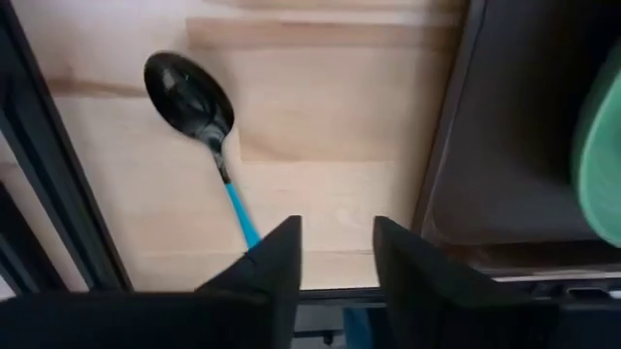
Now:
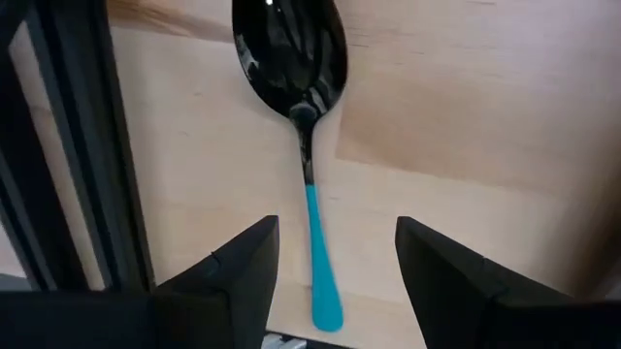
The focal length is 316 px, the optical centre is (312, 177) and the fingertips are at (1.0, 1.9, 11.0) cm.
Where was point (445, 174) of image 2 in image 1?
[319, 159]
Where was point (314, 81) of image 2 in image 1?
[212, 119]
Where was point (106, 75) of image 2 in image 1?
[57, 132]
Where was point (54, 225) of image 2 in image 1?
[33, 250]
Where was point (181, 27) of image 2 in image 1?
[108, 92]
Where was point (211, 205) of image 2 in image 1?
[160, 210]
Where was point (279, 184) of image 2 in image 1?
[206, 186]
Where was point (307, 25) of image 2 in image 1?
[197, 90]
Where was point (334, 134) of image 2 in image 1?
[237, 146]
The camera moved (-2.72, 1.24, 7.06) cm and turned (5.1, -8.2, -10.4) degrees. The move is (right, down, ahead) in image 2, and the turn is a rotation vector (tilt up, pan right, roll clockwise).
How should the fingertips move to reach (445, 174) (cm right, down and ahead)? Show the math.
Match in image 1: (319, 159)
Lens distortion: small
Corrected for the turn = (319, 159) rotated by (-5.1, 8.2, 10.4) degrees = (365, 193)
Parallax in x = 365 - 445 = -80 px
Pixels from centre = 365 - 312 = 53 px
Depth = (focal length * move right - pixels from centre * move ahead) / parallax = (316 * (-2.72) - 53 * 7.06) / (-80) = (-859.52 - 374.18) / (-80) = -1233.7 / (-80) = 15.4 cm
Right of the camera = (x - centre x) * depth / focal length = (445 - 312) * 15.4 / 316 = 6.5 cm
Down from the camera = (y - centre y) * depth / focal length = (174 - 177) * 15.4 / 316 = -0.1 cm
Offset = (right, down, depth) - fingertips = (6.5, -0.1, 15.4) - (1.0, 1.9, 11.0) = (5.5, -2.0, 4.4) cm
Between the fingers? no
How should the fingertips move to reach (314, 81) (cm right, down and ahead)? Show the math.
Match in image 1: (212, 119)
Lens distortion: small
Corrected for the turn = (212, 119) rotated by (-5.1, 8.2, 10.4) degrees = (270, 137)
Parallax in y = 137 - 81 = 56 px
Pixels from centre = 137 - 177 = -40 px
Depth = (focal length * move down - pixels from centre * move ahead) / parallax = (316 * 1.24 - (-40) * 7.06) / 56 = (391.84 - (-282.4)) / 56 = 674.24 / 56 = 12.0 cm
Right of the camera = (x - centre x) * depth / focal length = (314 - 312) * 12.0 / 316 = 0.1 cm
Down from the camera = (y - centre y) * depth / focal length = (81 - 177) * 12.0 / 316 = -3.6 cm
Offset = (right, down, depth) - fingertips = (0.1, -3.6, 12.0) - (1.0, 1.9, 11.0) = (-0.9, -5.5, 1.0) cm
Between the fingers? no
